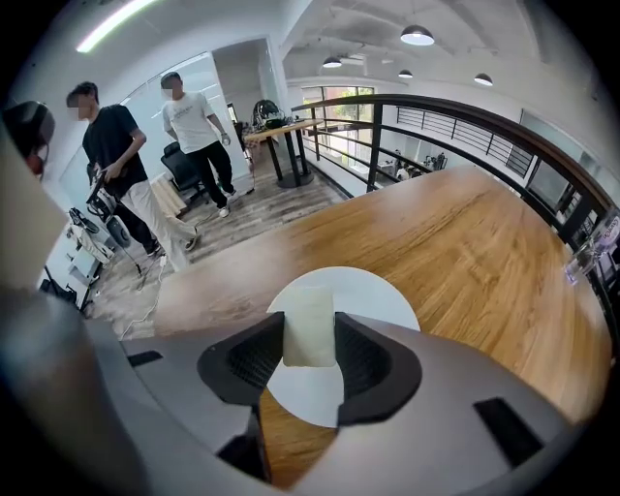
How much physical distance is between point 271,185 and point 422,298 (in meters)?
2.25

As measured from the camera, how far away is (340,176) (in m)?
1.72

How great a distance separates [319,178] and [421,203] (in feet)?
6.37

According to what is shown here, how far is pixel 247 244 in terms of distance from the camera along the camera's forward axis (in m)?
0.23

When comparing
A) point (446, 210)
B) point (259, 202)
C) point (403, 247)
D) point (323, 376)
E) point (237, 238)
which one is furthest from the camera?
point (259, 202)

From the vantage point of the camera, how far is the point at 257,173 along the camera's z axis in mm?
2494

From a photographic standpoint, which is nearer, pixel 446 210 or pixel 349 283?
pixel 349 283

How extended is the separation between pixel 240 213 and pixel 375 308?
1884mm

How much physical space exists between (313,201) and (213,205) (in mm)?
1590

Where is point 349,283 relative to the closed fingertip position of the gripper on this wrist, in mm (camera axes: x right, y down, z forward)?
(49, -10, 47)

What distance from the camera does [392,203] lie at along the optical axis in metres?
0.23

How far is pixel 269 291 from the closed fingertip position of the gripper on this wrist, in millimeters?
76

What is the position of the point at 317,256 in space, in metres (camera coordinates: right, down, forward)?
(0.009, 0.017, 0.191)

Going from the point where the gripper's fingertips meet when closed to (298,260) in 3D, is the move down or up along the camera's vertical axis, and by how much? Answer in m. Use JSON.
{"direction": "up", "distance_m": 0.031}

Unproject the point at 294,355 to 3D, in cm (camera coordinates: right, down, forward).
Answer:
(-1.1, 8.1, 9.1)

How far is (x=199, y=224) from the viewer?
1753 millimetres

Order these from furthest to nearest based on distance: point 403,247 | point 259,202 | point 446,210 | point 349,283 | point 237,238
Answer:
point 259,202
point 237,238
point 446,210
point 403,247
point 349,283

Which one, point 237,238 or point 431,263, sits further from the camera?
point 237,238

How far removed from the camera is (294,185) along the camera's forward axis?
6.276ft

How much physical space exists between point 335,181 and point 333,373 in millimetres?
1827

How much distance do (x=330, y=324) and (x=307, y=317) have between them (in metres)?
0.02

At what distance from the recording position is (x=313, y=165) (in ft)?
7.28

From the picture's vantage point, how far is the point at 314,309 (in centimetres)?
10.0

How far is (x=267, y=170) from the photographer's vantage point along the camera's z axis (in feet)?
8.17

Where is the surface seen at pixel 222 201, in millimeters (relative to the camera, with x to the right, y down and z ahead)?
(-1148, -541, 1705)

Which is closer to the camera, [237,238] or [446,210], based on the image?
[446,210]

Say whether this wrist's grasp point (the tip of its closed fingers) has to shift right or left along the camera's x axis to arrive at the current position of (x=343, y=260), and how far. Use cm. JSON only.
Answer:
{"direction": "right", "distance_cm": 4.8}
